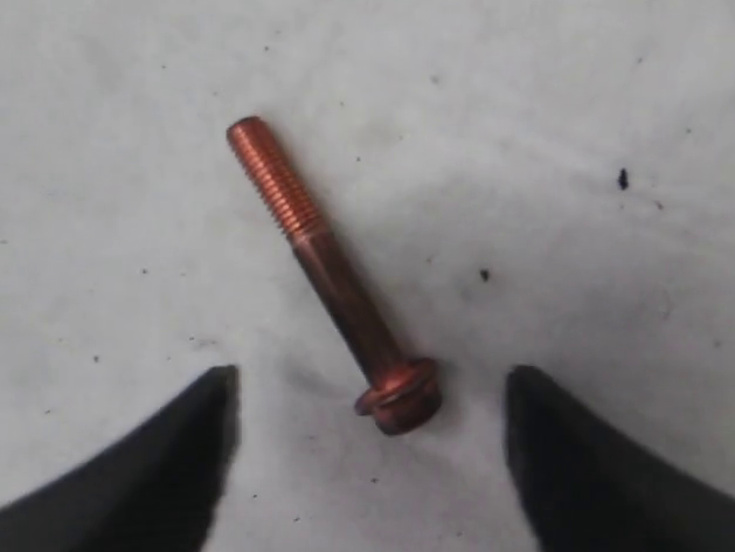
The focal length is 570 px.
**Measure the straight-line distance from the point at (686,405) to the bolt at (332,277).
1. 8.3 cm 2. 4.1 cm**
1

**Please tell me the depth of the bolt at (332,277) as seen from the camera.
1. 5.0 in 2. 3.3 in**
1

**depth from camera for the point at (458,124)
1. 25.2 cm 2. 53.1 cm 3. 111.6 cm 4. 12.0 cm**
4

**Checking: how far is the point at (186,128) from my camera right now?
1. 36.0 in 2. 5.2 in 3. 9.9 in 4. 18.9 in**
2

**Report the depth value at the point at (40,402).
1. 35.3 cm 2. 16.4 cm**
2

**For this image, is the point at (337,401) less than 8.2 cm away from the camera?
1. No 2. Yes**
1

